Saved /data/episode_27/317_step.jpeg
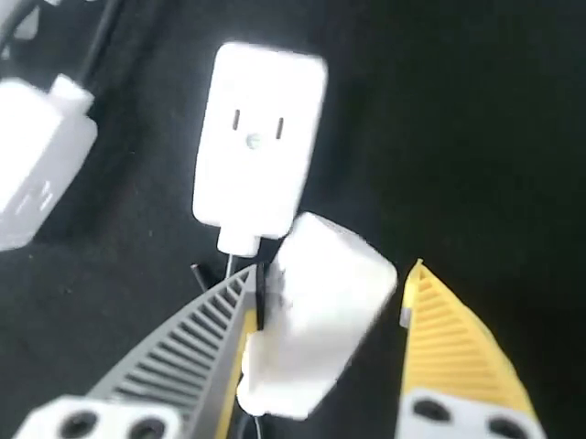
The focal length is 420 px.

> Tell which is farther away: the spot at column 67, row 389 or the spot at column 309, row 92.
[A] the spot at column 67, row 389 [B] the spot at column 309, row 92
[A] the spot at column 67, row 389
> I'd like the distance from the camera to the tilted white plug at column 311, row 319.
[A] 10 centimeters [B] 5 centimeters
[A] 10 centimeters
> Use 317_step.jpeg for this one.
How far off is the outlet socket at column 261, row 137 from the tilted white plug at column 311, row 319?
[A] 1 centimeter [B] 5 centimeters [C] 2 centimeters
[B] 5 centimeters
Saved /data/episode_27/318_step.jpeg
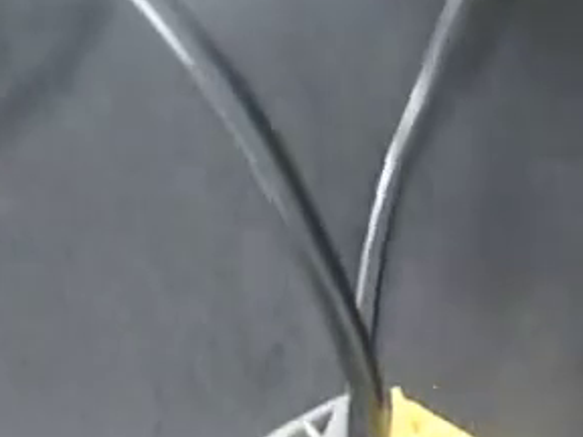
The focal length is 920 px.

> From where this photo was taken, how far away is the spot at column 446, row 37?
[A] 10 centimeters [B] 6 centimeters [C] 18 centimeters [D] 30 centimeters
[C] 18 centimeters
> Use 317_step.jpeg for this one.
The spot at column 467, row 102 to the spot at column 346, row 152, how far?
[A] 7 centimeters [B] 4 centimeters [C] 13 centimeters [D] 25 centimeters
[B] 4 centimeters
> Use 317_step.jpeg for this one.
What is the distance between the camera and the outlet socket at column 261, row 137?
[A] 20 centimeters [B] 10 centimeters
[B] 10 centimeters
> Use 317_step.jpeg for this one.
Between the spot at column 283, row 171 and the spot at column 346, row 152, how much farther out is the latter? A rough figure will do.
2 centimeters.
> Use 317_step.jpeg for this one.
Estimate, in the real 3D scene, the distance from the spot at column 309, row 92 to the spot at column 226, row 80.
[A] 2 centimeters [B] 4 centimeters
[A] 2 centimeters
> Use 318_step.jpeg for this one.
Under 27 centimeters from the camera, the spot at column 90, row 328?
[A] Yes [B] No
[A] Yes
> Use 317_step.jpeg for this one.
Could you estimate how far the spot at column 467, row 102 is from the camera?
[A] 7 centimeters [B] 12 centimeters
[B] 12 centimeters
